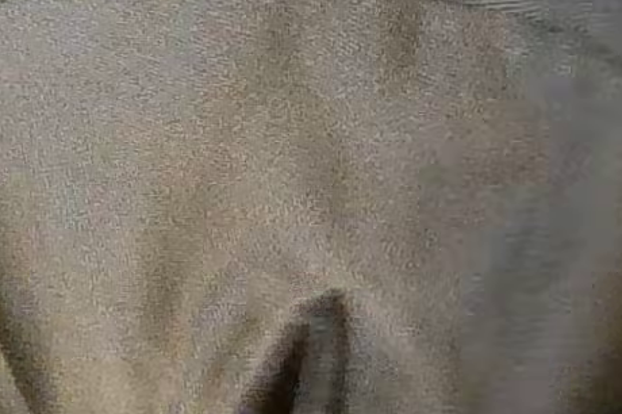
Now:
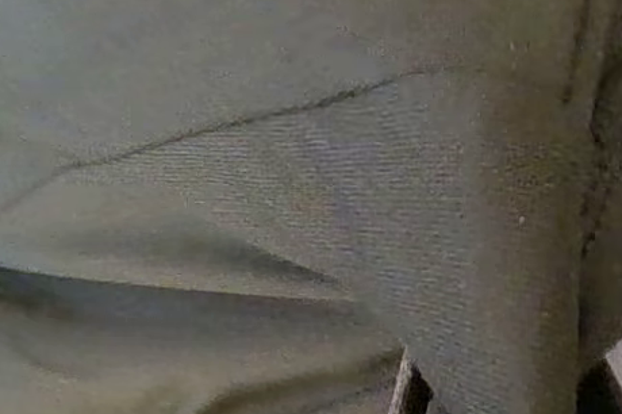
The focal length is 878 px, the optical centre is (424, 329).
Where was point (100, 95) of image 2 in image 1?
out of view
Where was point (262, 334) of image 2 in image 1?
out of view
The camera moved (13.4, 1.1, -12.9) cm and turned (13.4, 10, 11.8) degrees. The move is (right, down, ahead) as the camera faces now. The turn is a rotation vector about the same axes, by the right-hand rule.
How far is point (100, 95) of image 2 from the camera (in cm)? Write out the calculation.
In image 1: out of view, so can't triangulate
Depth by eye ≈ 17.2 cm
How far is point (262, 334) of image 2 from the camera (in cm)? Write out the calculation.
In image 1: out of view, so can't triangulate
Depth by eye ≈ 17.1 cm
